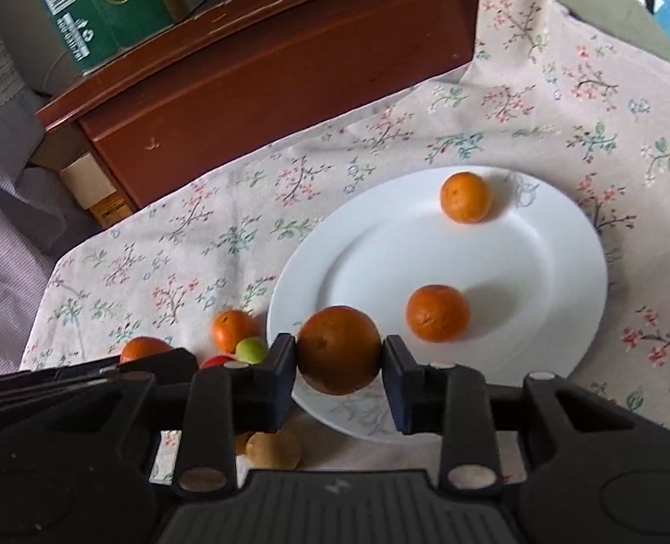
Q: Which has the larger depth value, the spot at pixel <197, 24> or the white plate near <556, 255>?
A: the spot at pixel <197, 24>
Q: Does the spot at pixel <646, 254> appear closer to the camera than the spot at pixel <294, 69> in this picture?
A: yes
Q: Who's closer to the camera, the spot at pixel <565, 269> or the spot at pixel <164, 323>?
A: the spot at pixel <565, 269>
